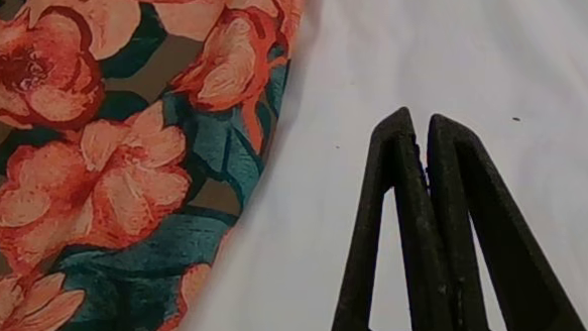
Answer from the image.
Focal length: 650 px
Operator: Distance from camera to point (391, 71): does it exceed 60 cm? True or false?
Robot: False
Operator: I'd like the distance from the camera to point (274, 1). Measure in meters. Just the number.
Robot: 0.357
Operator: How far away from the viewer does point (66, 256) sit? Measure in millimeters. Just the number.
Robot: 280
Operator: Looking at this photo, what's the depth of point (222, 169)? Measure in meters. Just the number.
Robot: 0.320
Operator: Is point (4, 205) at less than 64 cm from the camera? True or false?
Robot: True
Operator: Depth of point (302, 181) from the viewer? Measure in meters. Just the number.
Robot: 0.326
